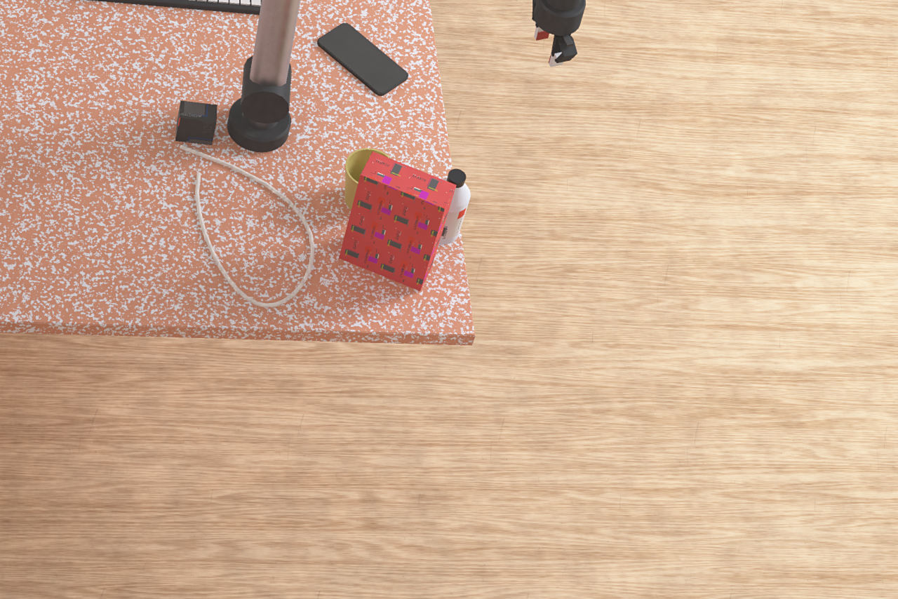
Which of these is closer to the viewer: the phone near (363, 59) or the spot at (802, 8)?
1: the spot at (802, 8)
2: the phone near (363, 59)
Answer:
2
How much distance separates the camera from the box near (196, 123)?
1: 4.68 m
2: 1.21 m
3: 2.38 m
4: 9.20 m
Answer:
1
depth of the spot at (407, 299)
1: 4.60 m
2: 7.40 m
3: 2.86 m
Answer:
1
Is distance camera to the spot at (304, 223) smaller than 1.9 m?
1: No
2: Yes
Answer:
1
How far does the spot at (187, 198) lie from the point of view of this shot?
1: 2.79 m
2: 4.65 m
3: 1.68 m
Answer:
2
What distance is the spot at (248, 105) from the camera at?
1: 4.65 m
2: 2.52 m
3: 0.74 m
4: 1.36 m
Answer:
1
